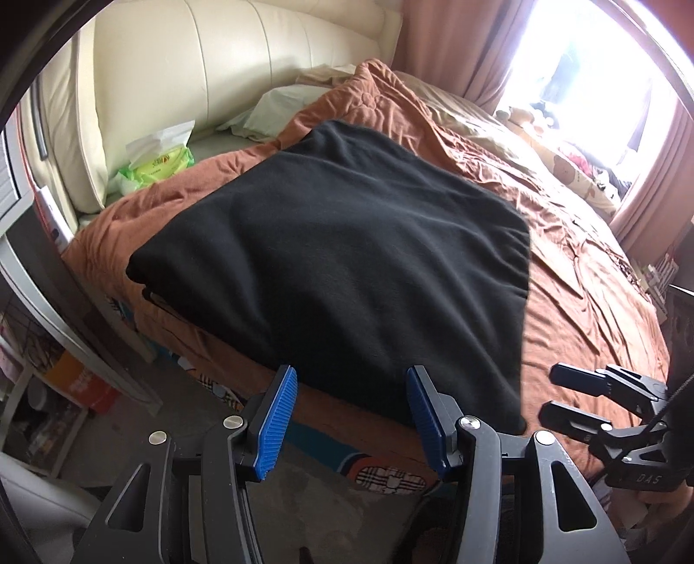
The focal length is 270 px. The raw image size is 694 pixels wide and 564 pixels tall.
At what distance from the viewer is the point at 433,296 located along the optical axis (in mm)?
152

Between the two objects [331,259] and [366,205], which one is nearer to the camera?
[331,259]

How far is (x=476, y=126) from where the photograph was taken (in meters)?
0.83

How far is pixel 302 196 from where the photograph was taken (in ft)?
0.66

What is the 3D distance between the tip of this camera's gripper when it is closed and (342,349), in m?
0.01

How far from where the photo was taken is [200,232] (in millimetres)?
151

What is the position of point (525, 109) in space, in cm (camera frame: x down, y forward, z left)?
(-116.5, 102.9, -107.5)

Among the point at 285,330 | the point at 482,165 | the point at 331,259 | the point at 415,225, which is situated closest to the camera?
the point at 285,330

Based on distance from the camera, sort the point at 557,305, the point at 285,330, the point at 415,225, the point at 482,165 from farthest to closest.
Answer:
the point at 482,165
the point at 557,305
the point at 415,225
the point at 285,330

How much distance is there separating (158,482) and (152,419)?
0.68 metres

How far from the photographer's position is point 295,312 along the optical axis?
0.14 m

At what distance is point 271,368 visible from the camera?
0.14 m

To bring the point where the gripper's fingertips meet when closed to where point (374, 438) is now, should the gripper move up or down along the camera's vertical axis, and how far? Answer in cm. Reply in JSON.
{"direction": "down", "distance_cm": 6.9}

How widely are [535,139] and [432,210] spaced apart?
1.64 meters

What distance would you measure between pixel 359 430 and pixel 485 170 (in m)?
0.76

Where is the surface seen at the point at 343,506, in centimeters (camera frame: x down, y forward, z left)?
(52.7, 54.5, 1.2)

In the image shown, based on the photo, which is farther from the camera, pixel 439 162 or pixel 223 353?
pixel 439 162

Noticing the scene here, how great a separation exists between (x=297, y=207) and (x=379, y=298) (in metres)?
0.10

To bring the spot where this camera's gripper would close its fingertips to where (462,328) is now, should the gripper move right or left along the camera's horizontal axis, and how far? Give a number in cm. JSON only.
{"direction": "right", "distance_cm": 6.5}

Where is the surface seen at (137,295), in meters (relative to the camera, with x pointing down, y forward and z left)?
(-0.006, 0.215, 0.218)

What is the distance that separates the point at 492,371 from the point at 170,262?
196mm

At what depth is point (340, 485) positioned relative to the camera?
1.909ft

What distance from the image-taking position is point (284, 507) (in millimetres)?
513

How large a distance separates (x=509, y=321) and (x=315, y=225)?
147 millimetres

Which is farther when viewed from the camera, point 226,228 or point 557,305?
point 557,305

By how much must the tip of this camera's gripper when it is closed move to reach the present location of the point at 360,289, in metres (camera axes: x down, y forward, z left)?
(-0.042, 0.018, -0.007)

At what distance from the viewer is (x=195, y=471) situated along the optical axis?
6.0 cm
